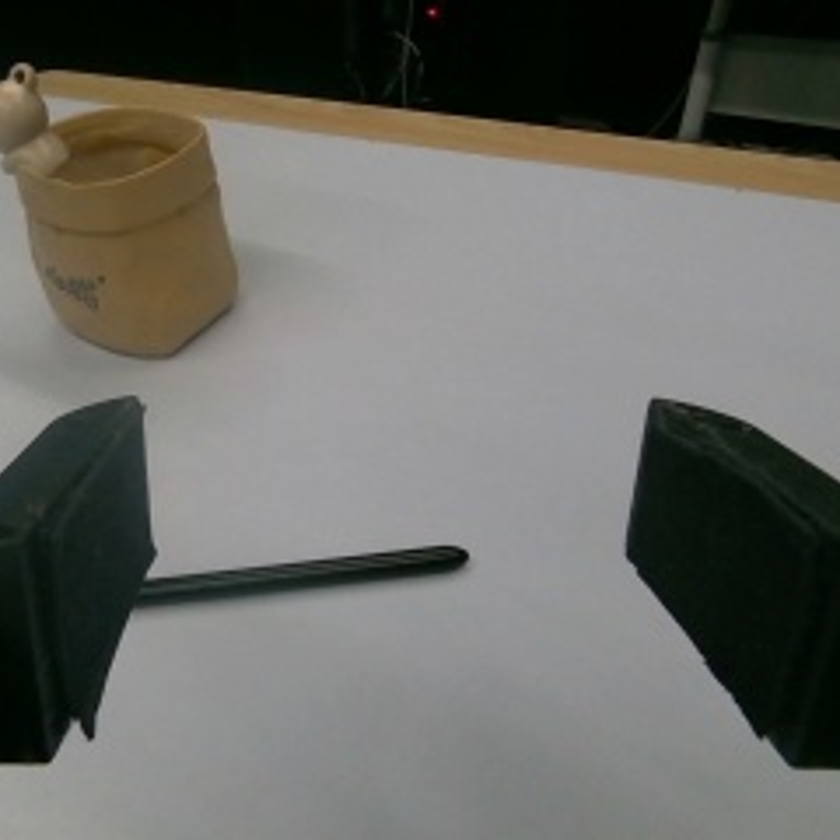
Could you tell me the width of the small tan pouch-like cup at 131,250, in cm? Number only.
7.6

